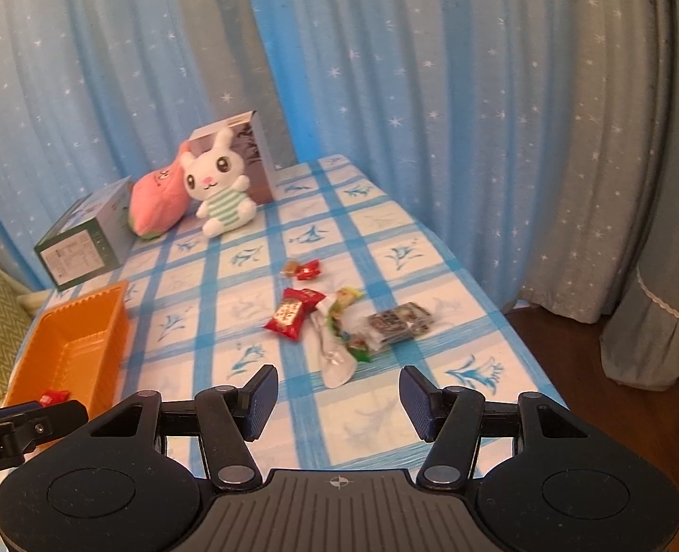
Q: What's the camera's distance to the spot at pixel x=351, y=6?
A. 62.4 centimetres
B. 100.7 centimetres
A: A
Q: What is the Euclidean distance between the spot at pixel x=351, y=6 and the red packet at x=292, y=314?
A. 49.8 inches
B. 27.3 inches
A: B
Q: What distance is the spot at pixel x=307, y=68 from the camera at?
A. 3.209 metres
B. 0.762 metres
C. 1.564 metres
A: B
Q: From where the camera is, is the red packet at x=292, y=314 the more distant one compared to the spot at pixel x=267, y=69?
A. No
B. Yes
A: A
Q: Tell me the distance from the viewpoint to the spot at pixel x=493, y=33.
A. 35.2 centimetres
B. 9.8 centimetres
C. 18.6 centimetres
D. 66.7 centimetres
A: D
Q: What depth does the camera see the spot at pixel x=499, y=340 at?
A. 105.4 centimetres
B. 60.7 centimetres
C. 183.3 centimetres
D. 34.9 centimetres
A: D
